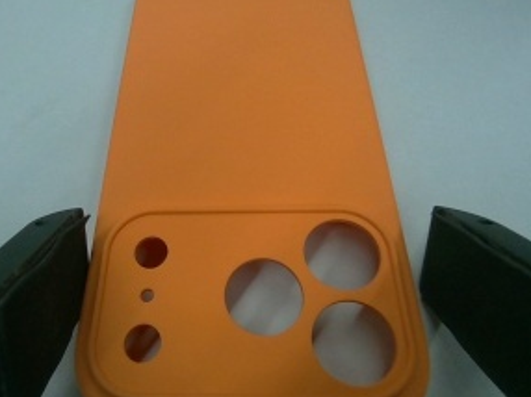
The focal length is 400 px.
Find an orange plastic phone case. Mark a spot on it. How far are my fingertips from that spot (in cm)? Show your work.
Where the fingertips would meet: at (249, 227), depth ≈ 11.2 cm
Orange plastic phone case: at (247, 160), depth ≈ 9.5 cm
Forward = object depth - fingertip depth = 9.5 - 11.2 = -1.7 cm
Right of the fingertips ≈ -0.2 cm
Down from the fingertips ≈ -1.7 cm
Total distance = √(forward² + right² + down²) = √((-1.7)² + (-0.2)² + (-1.7)²) = 2.4 cm
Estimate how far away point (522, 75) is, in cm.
13.2
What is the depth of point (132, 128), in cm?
10.2
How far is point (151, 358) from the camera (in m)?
0.080
